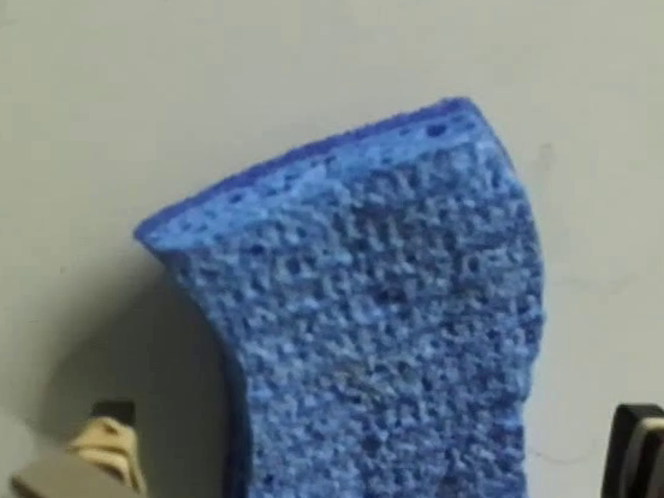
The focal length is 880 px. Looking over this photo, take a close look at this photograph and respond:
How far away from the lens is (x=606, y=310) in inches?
7.90

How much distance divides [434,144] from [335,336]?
0.04 meters

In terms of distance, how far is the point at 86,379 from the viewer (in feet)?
0.58

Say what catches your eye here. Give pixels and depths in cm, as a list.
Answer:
- blue sponge (385, 377): 15.9 cm

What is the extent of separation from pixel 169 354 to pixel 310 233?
5.1 centimetres

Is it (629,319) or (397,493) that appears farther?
(629,319)

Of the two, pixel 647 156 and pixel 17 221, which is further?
pixel 647 156

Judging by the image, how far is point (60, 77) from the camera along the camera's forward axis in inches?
6.33

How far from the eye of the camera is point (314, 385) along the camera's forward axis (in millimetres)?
155

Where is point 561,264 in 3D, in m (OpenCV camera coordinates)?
(0.047, 0.004, 0.195)

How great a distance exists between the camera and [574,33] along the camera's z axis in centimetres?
18.1

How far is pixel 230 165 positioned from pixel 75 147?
3.0cm

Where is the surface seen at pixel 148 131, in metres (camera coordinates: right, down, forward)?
(-0.035, -0.022, 0.167)

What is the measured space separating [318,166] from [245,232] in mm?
17

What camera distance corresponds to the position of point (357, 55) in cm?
17.3

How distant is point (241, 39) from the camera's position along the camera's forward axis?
16.7 cm

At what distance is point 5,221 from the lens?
166 mm

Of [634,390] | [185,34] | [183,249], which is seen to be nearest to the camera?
[183,249]
